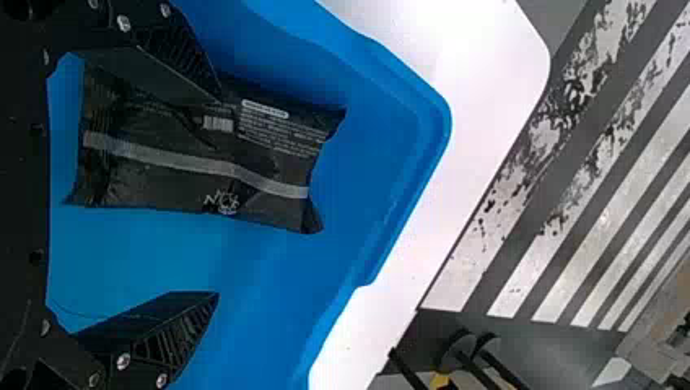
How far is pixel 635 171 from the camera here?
2.58m

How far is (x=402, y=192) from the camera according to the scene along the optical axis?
0.21 meters

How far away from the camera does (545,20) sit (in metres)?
1.30

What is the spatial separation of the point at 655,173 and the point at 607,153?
3.355 ft

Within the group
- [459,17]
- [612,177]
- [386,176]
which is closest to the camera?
[386,176]

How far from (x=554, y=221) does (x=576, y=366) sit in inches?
119.25

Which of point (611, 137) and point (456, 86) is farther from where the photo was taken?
point (611, 137)

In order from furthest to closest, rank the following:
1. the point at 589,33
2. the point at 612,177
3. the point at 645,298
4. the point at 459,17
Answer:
1. the point at 645,298
2. the point at 612,177
3. the point at 589,33
4. the point at 459,17

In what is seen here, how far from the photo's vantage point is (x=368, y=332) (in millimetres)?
369

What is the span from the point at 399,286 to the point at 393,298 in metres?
0.01

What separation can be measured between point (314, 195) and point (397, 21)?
0.13 meters

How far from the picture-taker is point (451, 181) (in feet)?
1.10

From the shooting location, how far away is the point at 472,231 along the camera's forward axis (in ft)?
5.88

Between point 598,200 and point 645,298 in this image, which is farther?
point 645,298

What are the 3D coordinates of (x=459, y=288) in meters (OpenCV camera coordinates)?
(0.640, 0.532, 1.967)

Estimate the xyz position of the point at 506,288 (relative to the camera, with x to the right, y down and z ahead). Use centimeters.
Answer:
(105.2, 61.9, 228.3)

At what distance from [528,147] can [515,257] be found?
2.521 feet

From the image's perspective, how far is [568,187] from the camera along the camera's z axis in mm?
2142

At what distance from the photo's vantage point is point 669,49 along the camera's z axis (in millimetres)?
2060

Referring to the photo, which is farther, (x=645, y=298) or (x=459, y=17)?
(x=645, y=298)

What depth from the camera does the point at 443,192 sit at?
1.106 feet

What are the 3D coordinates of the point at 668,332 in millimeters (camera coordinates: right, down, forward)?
(4990, 2152, 5409)

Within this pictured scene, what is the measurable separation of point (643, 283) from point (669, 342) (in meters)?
2.90
